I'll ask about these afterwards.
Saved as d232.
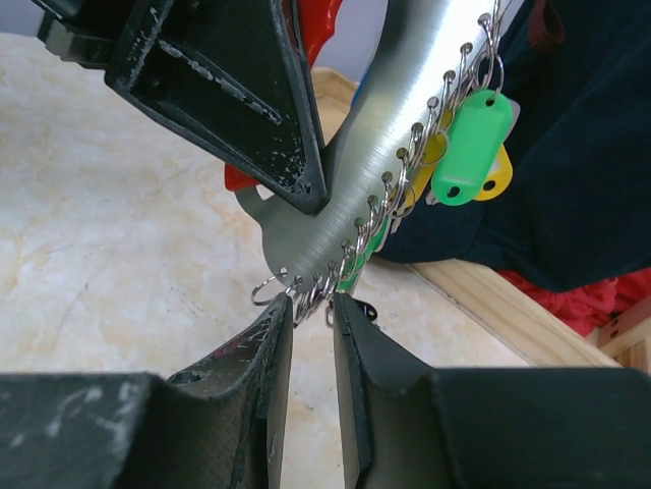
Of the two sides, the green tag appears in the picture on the right.
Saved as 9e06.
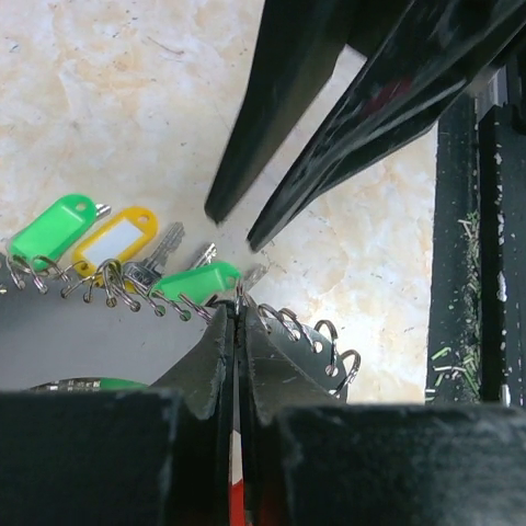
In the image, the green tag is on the left.
